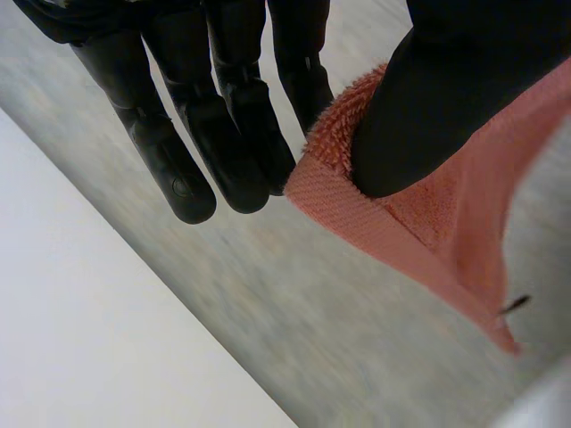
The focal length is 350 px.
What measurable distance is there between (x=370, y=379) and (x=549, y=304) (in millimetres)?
266

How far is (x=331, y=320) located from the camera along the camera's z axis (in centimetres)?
51.2

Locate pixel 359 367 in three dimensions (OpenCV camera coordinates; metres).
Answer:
(0.106, 0.218, 0.504)

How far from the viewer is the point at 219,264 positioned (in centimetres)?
54.5

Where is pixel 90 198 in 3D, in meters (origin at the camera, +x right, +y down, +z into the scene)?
(-0.331, -0.031, 0.588)

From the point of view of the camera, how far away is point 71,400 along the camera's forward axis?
40.0cm

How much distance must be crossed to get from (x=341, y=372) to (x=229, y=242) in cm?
25.4

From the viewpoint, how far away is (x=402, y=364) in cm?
49.5

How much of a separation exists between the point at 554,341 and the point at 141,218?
63.2cm

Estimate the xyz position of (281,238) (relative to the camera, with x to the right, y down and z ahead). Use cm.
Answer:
(-0.7, 3.2, 52.6)

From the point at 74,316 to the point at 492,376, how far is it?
572 mm

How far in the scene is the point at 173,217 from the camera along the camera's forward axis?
55.8 cm

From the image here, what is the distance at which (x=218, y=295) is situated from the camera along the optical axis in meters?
0.545

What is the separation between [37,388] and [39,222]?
0.788 ft

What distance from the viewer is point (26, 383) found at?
15.31 inches

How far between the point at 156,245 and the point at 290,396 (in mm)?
312

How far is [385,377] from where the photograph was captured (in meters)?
0.498

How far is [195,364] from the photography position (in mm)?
492
